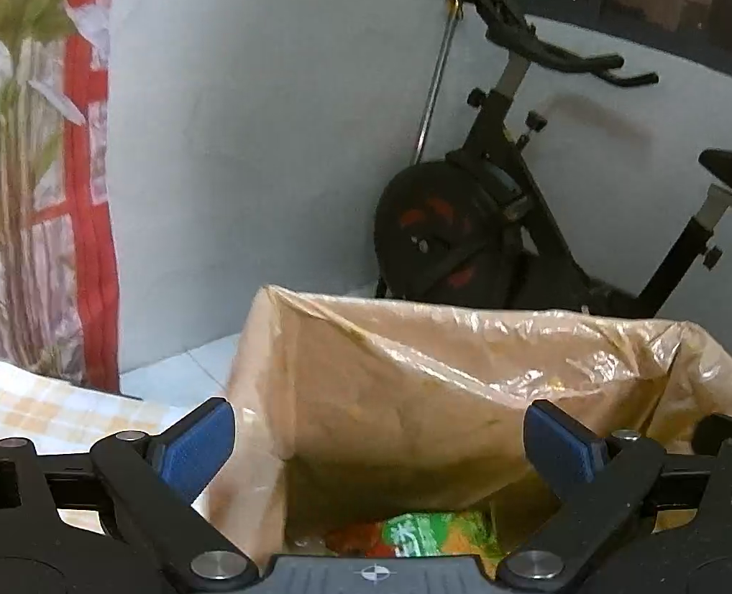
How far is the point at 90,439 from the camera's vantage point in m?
0.427

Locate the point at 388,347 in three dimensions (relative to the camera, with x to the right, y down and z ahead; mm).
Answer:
(13, 28, 301)

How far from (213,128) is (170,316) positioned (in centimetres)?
47.0

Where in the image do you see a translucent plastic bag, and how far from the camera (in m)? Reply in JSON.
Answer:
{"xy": [461, 368], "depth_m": 0.315}

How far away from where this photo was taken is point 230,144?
1.173 metres

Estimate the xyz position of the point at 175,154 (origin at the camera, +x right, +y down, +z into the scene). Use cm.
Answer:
(-41.0, -30.4, 107.5)

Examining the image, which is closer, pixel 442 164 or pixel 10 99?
pixel 10 99

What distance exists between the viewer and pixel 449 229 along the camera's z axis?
1.397 m

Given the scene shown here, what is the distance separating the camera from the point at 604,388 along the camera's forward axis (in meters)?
0.326

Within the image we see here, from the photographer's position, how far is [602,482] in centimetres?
8.0

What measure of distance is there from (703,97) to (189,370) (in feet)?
4.920

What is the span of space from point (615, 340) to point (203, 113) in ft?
3.327

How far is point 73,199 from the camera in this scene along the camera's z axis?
621mm

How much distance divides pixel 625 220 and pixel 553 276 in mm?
310

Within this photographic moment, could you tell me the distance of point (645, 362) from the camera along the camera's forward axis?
1.061 feet

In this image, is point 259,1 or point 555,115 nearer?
point 259,1

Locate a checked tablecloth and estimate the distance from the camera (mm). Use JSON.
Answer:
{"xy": [29, 411], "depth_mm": 435}

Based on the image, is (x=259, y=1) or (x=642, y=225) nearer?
(x=259, y=1)

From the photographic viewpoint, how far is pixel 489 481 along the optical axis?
35.5 centimetres
